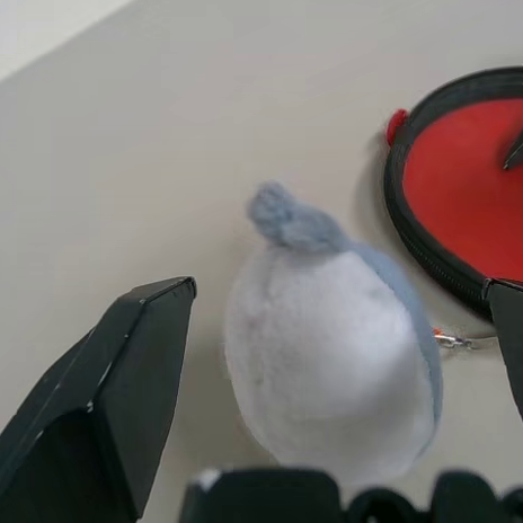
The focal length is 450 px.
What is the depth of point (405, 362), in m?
0.116
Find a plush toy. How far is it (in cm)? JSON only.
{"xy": [334, 360], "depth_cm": 10.7}
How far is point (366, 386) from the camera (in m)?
0.110
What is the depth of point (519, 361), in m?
0.088
